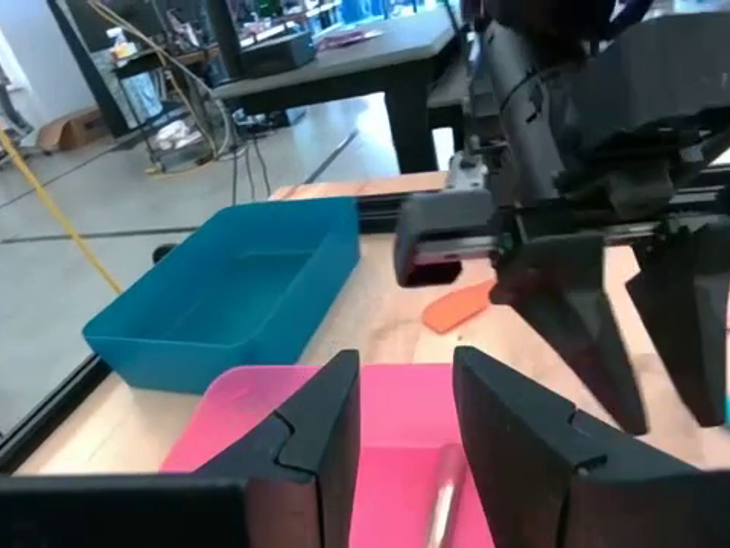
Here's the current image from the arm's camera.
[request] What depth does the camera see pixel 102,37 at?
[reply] About 181.5 inches from the camera.
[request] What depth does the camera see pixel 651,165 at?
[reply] About 7.6 inches from the camera.
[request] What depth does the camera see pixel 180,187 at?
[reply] About 158.1 inches from the camera.
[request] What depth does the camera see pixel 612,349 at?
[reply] About 7.3 inches from the camera.
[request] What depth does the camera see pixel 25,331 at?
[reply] About 99.8 inches from the camera.
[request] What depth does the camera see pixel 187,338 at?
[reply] About 20.0 inches from the camera.
